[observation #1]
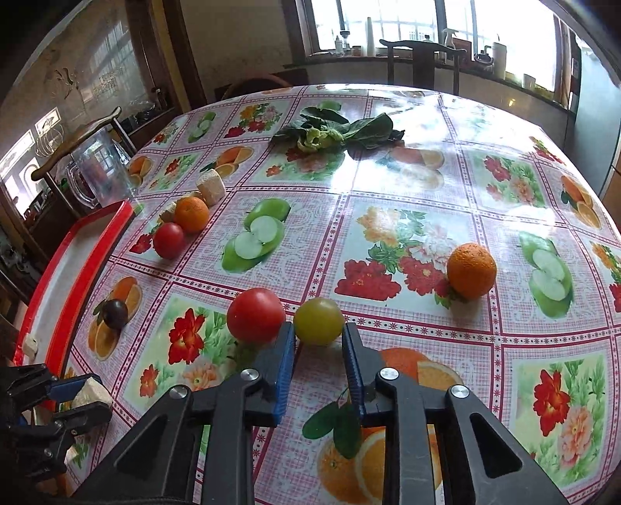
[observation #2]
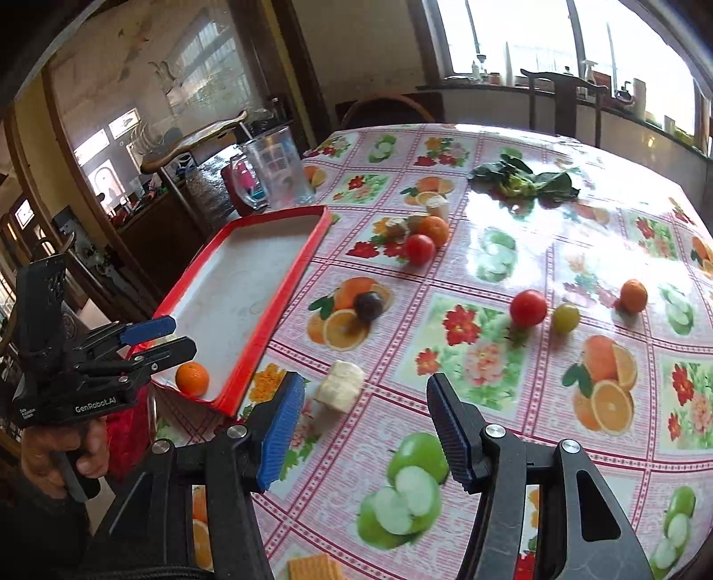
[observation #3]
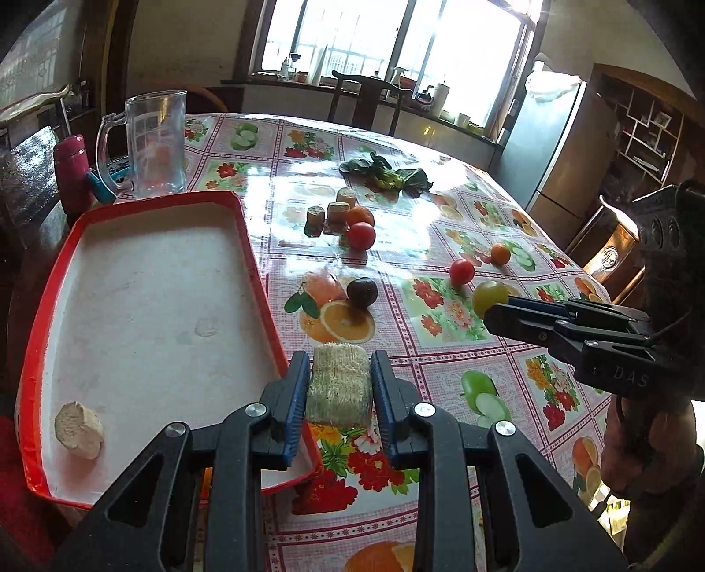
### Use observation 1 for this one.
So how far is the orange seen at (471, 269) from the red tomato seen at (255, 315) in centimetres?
12.5 cm.

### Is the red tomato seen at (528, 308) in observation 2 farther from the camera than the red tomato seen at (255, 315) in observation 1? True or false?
True.

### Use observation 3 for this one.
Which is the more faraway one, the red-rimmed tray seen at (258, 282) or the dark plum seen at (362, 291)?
The dark plum.

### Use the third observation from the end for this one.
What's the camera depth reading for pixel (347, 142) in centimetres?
26.3 cm.

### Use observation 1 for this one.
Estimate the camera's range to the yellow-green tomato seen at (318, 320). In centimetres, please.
11.7 cm.

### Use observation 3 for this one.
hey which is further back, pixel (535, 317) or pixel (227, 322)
Pixel (227, 322).

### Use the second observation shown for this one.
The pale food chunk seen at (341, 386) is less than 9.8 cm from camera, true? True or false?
False.

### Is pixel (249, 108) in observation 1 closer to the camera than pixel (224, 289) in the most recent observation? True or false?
False.

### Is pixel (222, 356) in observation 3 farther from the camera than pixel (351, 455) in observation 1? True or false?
True.

